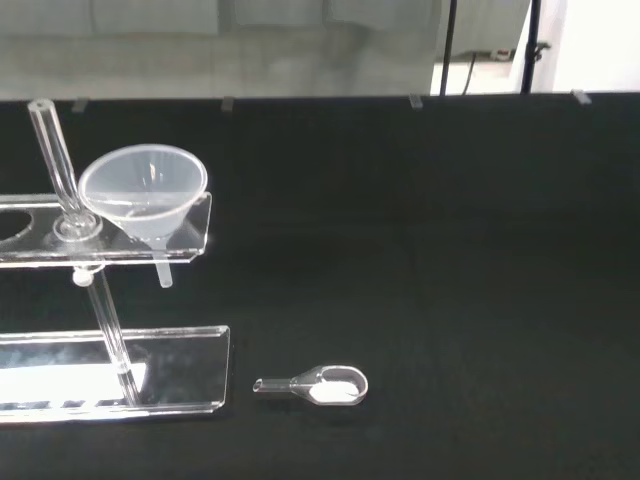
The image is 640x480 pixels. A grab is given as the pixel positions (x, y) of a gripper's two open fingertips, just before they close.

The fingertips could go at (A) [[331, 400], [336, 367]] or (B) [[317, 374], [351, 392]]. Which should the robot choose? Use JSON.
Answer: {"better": "A", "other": "too_narrow"}

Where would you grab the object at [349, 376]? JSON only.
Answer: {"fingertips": [[292, 366], [375, 405]]}

